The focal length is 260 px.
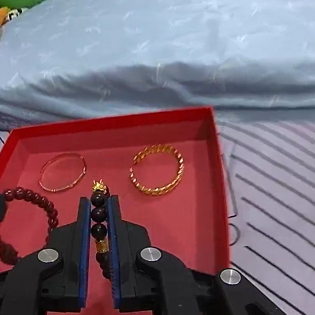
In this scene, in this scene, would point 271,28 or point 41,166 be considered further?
point 271,28

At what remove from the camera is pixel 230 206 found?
0.232 meters

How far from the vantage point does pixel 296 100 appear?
1.115ft

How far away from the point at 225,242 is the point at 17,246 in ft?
0.674

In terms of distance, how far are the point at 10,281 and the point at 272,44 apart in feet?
1.348

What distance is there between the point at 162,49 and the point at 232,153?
19.4 cm

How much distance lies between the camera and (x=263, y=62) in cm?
32.0

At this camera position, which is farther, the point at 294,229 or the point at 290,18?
the point at 290,18

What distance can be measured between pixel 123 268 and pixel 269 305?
49 millimetres

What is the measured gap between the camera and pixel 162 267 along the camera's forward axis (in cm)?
7.8

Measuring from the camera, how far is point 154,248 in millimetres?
87

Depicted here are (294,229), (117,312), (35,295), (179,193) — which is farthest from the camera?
(179,193)

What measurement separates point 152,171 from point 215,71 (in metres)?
0.168

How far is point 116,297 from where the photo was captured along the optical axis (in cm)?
7.0

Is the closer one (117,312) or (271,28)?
(117,312)

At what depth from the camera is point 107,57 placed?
1.226ft

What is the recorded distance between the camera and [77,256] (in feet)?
0.259

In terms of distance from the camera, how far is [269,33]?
35.8cm

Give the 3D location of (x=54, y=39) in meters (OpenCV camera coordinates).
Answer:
(-0.207, -0.249, 0.466)

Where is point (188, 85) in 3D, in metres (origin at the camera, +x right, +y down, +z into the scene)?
(0.046, -0.100, 0.355)

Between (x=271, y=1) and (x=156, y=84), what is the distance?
0.354m

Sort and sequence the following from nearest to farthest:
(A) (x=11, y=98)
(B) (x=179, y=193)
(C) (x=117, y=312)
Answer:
(C) (x=117, y=312) → (B) (x=179, y=193) → (A) (x=11, y=98)

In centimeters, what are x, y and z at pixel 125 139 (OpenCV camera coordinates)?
(-3.5, -2.1, 28.6)
